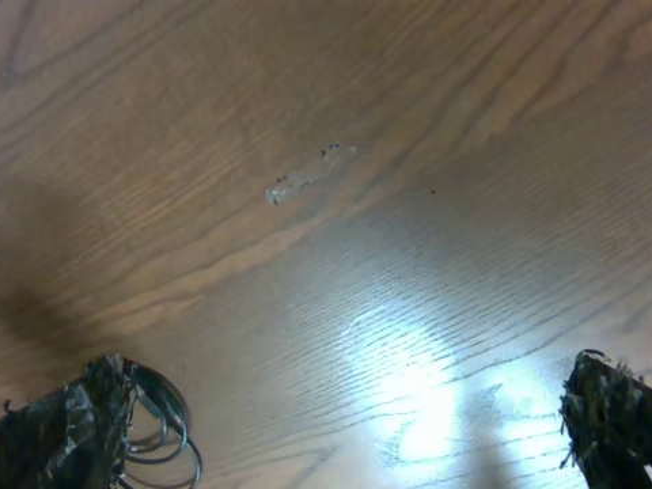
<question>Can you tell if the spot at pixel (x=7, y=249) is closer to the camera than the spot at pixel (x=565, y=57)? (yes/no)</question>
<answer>no</answer>
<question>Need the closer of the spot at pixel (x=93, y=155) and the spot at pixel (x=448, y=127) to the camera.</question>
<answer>The spot at pixel (x=448, y=127) is closer to the camera.</answer>
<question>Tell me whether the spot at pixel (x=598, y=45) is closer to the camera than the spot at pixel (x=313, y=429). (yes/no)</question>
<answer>yes</answer>
